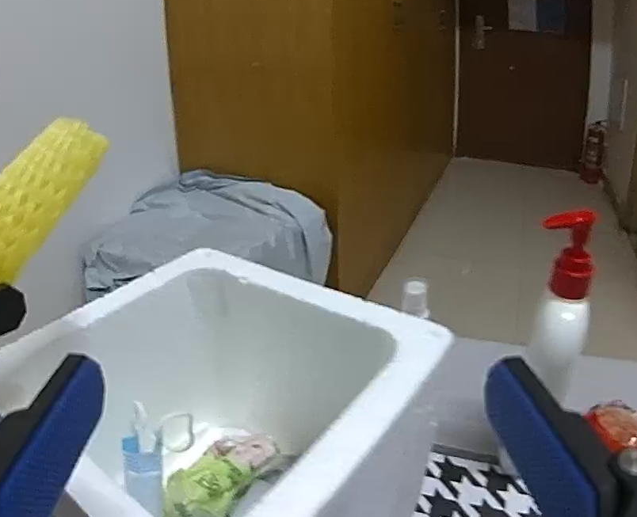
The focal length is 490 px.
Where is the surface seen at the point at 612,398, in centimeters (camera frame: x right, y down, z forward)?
(27.4, 13.4, 37.9)

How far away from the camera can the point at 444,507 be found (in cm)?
30.6

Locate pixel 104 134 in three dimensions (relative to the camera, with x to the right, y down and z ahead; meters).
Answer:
(-0.617, -0.355, 1.277)

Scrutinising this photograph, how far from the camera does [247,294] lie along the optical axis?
0.289m

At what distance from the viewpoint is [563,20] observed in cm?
291.9

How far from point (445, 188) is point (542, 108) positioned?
110.8 centimetres

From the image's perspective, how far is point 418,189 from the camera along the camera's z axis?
2636 mm

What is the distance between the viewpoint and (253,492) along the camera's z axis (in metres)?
0.281

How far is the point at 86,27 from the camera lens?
3.657 feet

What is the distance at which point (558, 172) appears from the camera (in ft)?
11.061

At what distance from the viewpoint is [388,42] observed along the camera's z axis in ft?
5.662

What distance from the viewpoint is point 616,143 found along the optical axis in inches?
106.37

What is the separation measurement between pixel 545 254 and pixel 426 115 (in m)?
0.999

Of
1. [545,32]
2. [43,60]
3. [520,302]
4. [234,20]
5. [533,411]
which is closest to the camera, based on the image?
[533,411]

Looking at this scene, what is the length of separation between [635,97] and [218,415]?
290.8cm

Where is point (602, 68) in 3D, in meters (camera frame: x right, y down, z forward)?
(2.129, -1.355, 2.949)

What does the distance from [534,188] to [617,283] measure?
128.8cm

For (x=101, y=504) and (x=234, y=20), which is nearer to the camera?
(x=101, y=504)

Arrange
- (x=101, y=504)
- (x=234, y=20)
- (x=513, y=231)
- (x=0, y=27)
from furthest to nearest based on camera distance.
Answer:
1. (x=513, y=231)
2. (x=234, y=20)
3. (x=0, y=27)
4. (x=101, y=504)

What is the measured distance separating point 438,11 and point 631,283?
1.867 m

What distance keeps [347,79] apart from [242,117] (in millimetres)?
348

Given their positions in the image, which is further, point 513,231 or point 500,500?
point 513,231
